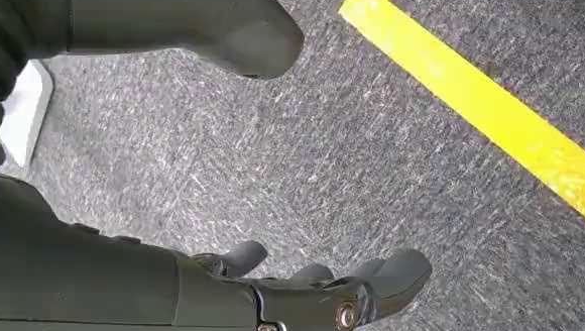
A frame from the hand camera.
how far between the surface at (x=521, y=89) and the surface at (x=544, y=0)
0.106 m.
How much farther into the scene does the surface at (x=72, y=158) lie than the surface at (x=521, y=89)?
0.607 m.
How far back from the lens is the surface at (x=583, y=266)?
0.525 m.
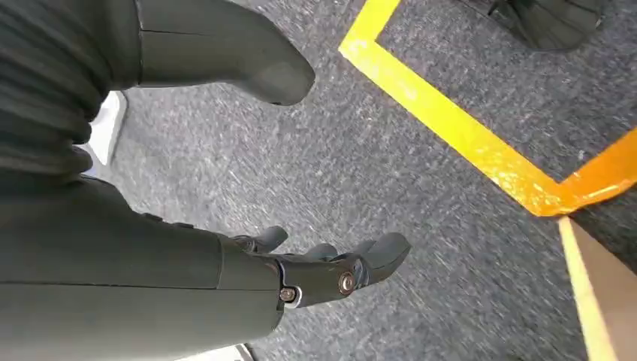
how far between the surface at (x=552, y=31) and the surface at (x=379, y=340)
0.671 m.
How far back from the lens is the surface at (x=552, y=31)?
0.473 m.
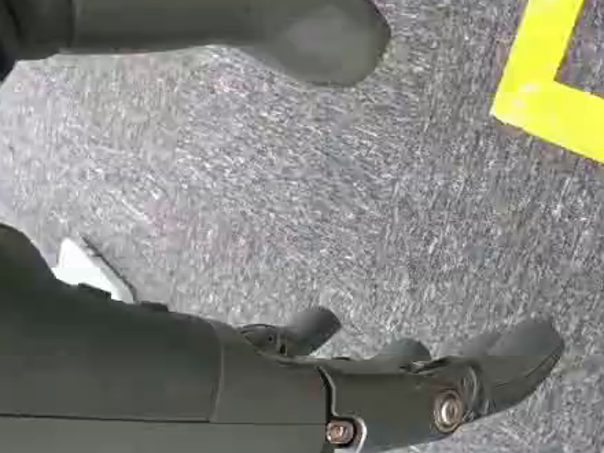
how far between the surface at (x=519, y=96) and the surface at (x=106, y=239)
0.944 m.
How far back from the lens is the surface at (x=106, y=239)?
1.303 m.
